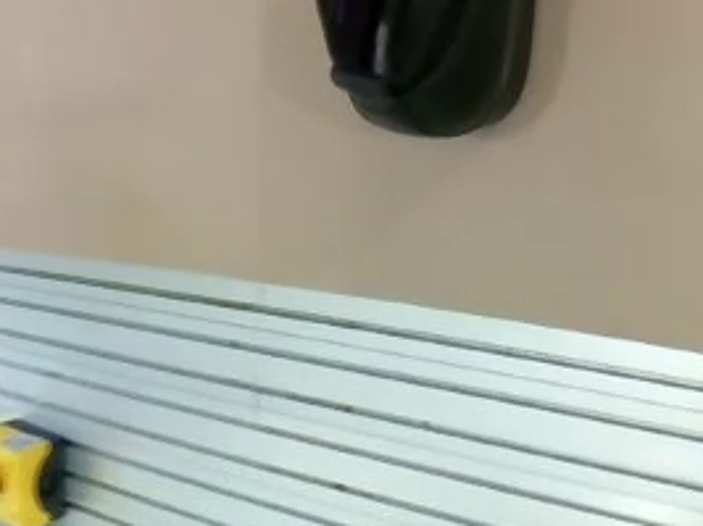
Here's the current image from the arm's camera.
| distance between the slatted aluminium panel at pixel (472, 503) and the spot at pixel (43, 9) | 432 mm |
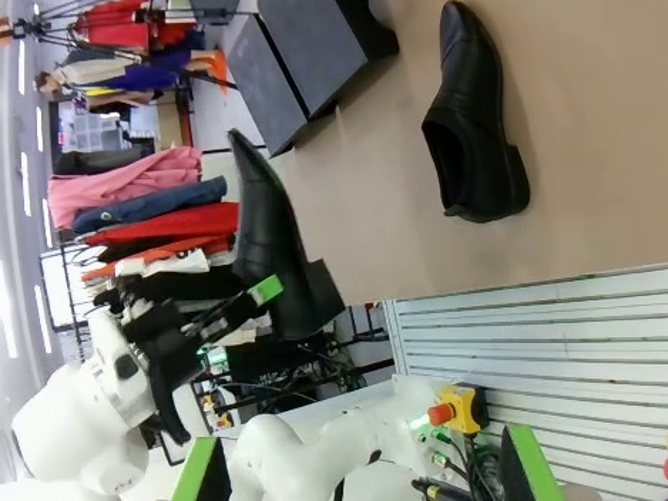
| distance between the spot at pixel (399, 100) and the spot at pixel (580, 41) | 338 mm |
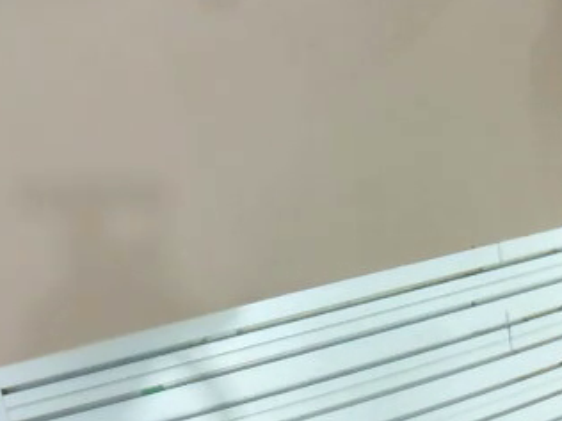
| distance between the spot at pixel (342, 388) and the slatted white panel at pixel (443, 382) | 104 mm |
